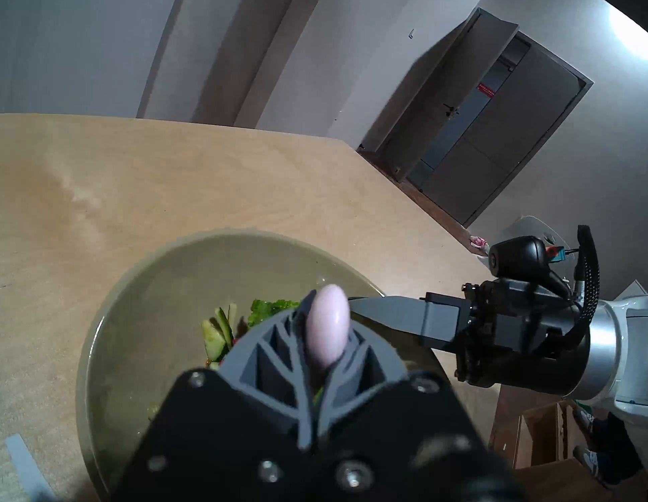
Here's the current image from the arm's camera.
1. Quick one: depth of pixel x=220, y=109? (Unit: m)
2.15m
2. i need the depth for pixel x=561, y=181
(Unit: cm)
354cm
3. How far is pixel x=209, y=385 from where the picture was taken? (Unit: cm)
8cm
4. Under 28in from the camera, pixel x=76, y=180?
Yep
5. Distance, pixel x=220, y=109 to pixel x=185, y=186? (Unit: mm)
2067mm
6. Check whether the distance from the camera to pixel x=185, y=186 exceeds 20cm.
Yep
